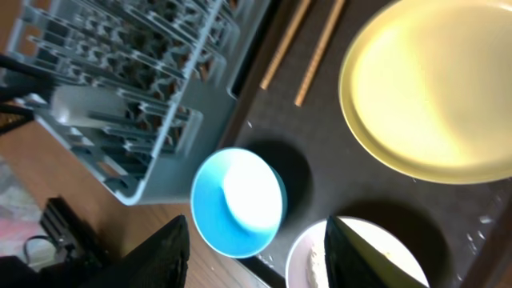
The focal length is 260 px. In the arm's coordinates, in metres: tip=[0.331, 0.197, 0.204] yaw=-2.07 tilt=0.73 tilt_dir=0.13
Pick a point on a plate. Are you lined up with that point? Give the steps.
Plate: at (426, 83)
Going straight down, the gripper lands at: (346, 200)
Offset right in the image ≈ 0.081 m
Offset up in the image ≈ 0.115 m
Image right, in the arm's axes = (cos(yaw), sin(yaw)) = (cos(-2.07), sin(-2.07)) = (-0.479, -0.878)
Image up, in the arm's axes = (-sin(yaw), cos(yaw)) = (0.878, -0.479)
Move = offset right × image right + offset up × image up = 0.081 × (-0.479, -0.878) + 0.115 × (0.878, -0.479) = (0.062, -0.126) m
Goal = tip + move = (0.331, 0.197) + (0.062, -0.126) = (0.393, 0.071) m
Length of the move = √(0.062² + (-0.126)²) = 0.140 m
Lined up (within 0.02 m)? 0.140 ≥ 0.02, so no
